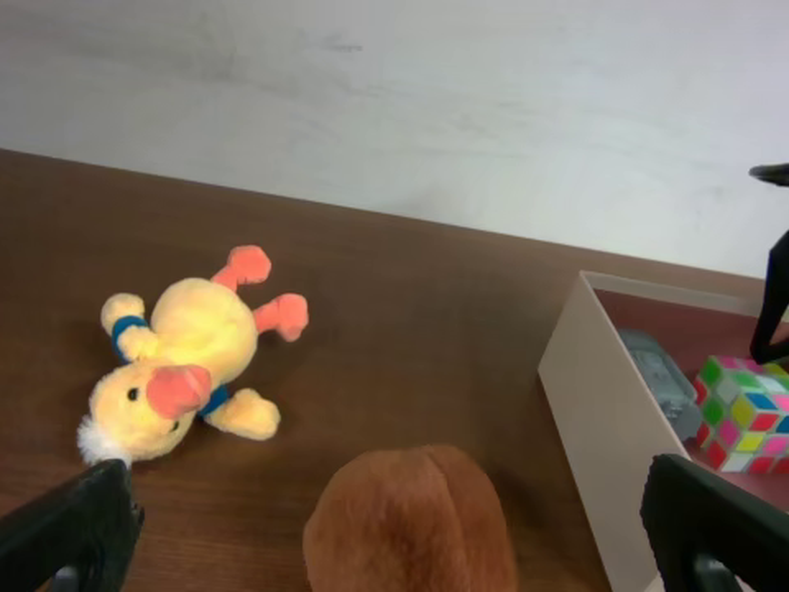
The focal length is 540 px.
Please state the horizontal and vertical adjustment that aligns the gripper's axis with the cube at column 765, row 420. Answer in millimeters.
It's 232 mm right and 144 mm down in the gripper's frame.

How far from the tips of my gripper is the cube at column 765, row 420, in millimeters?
Around 336 mm, I'd say.

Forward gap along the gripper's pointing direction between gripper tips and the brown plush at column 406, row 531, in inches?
The brown plush at column 406, row 531 is 2.4 in ahead.

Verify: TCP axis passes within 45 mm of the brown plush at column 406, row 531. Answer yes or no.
No

